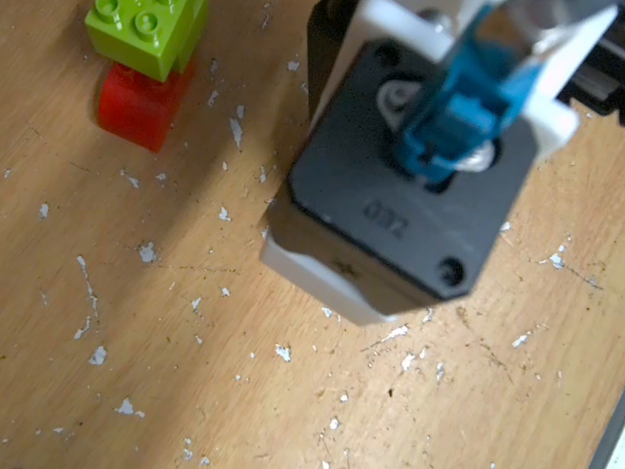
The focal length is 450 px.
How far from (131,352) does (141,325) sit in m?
0.012

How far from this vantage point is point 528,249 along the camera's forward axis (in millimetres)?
260

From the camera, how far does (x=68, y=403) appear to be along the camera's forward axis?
18.8 cm

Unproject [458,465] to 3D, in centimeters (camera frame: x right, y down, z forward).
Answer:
(6.8, 10.5, 23.1)

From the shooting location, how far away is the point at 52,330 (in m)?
0.191

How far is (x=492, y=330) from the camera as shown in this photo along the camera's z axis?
0.247 meters

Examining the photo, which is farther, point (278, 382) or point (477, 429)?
point (477, 429)

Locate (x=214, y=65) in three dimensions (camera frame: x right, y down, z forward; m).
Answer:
(-0.052, -0.081, 0.233)

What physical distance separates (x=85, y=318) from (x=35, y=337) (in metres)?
0.024

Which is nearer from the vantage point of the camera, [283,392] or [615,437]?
[283,392]

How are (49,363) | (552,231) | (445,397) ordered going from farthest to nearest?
1. (552,231)
2. (445,397)
3. (49,363)

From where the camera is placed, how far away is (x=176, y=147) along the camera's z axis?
22.1 cm

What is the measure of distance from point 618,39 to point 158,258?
0.582ft

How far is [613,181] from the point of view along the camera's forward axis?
0.280 metres

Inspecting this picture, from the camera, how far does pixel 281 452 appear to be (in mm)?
209

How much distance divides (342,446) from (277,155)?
13.6 cm

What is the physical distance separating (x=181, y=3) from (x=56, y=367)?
156 mm

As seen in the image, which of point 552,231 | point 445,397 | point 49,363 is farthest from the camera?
point 552,231

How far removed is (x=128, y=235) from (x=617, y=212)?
0.260m

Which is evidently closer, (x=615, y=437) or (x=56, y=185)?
(x=56, y=185)

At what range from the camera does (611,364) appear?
0.855ft

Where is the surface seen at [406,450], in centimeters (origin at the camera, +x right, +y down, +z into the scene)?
(4.3, 9.8, 22.5)

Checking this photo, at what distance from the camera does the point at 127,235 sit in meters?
0.207
